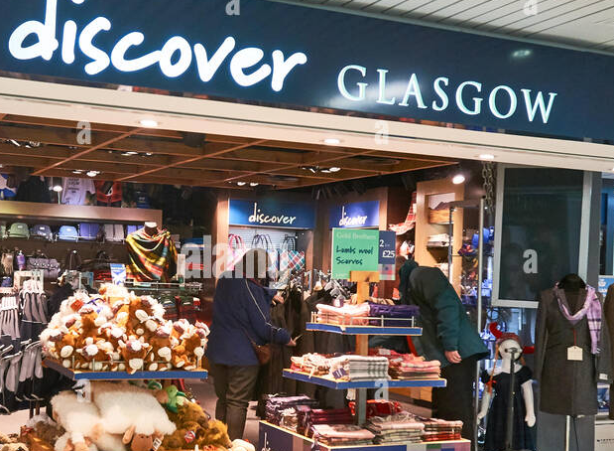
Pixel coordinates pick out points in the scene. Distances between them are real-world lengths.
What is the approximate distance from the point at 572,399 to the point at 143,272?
7.18m

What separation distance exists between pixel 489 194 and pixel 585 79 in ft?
7.69

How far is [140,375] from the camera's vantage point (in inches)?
199

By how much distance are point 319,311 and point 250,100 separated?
2.03 meters

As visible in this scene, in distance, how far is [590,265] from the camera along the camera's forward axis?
7991 mm

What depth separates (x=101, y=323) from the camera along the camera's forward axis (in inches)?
199

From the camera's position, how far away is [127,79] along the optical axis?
14.6ft

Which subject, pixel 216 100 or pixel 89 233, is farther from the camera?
pixel 89 233

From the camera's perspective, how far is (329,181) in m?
12.3

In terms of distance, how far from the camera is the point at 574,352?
726 cm

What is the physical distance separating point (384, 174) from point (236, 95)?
6.89 m

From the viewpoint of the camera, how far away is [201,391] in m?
12.0

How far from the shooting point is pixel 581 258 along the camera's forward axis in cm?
797

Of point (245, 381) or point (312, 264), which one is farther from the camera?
point (312, 264)

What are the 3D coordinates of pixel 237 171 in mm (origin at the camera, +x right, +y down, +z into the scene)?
(-900, -683, 11113)

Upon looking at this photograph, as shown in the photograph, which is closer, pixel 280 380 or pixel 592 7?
pixel 592 7

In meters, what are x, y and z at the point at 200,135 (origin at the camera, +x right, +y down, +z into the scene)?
(-1.04, -0.86, 8.42)

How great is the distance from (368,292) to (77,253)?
4.87 m

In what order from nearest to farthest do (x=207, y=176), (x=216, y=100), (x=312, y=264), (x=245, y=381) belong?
1. (x=216, y=100)
2. (x=245, y=381)
3. (x=207, y=176)
4. (x=312, y=264)

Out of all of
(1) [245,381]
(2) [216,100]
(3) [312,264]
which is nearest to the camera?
(2) [216,100]

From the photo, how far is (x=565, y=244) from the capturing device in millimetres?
7974

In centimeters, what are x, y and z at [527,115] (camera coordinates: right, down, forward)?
(139, -68, 572)

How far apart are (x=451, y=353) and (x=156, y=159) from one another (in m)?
4.96
